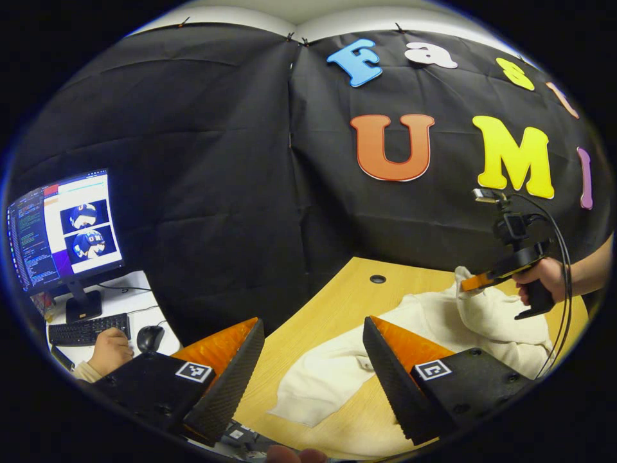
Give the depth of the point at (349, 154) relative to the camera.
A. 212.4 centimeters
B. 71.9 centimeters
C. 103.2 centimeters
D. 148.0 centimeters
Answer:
B
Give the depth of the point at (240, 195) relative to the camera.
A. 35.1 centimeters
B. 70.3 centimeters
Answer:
B
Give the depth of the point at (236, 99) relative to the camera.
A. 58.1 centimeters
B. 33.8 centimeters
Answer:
A
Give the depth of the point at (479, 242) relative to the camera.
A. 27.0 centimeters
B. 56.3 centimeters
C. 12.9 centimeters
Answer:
B
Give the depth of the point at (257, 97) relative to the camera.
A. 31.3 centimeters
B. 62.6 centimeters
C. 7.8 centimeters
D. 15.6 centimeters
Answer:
B
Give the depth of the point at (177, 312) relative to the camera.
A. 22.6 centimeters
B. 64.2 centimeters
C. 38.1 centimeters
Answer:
B
